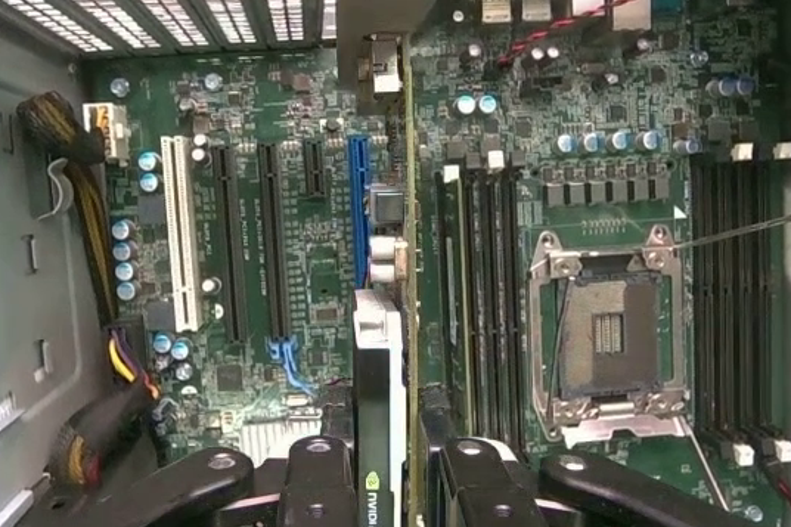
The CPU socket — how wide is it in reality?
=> 7.7 cm
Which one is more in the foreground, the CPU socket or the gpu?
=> the gpu
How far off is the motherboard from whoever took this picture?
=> 26.4 cm
